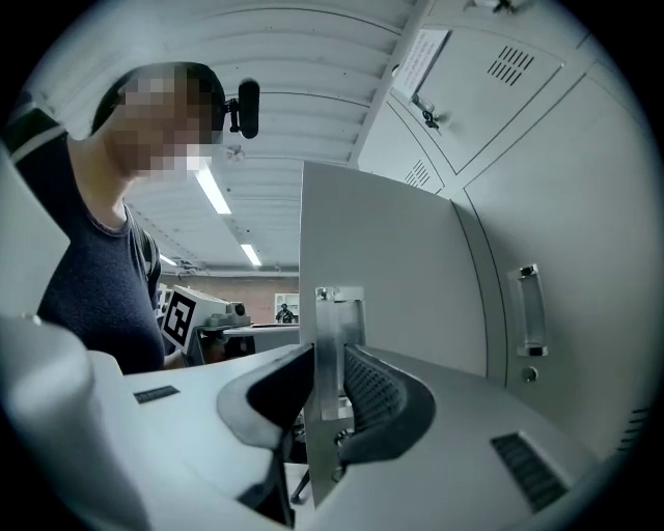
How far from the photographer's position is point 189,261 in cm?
360.7

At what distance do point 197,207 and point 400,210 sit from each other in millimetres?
3144

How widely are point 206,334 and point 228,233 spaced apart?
352.8cm

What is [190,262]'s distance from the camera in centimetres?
370.0

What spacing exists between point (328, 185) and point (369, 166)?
1.617 feet

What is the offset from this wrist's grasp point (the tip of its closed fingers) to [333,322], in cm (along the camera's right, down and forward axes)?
(1.0, -1.3, 0.4)

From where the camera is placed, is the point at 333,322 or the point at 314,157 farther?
the point at 314,157

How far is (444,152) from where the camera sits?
8.32 inches

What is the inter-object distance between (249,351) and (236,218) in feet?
9.992

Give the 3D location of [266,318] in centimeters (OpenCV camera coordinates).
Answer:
(-192.3, 158.2, 445.6)

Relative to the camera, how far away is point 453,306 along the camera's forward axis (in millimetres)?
146

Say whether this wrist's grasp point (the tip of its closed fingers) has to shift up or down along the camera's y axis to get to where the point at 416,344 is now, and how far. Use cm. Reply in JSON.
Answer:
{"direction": "down", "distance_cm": 2.1}

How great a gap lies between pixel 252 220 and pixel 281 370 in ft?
10.054

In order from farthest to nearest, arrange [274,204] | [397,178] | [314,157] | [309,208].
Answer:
1. [274,204]
2. [314,157]
3. [397,178]
4. [309,208]

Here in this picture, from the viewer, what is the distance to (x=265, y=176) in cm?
178.7

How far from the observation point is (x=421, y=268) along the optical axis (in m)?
0.144

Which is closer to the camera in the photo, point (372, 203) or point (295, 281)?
point (372, 203)

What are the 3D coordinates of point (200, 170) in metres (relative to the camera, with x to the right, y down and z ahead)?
(-1.258, -0.945, 1.133)

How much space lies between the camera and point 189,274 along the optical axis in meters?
4.214

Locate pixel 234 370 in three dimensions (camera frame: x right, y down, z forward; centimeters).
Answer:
(-4.5, 5.0, 6.0)

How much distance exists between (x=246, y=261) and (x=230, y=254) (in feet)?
1.912

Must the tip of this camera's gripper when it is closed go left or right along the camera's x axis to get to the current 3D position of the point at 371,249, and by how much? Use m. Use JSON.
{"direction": "right", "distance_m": 0.045}

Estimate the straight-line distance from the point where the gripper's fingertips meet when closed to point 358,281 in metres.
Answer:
0.055

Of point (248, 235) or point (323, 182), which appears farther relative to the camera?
point (248, 235)

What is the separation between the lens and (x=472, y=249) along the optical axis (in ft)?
0.602

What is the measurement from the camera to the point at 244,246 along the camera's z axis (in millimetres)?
2925

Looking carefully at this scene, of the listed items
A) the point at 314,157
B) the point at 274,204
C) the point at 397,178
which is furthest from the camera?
the point at 274,204
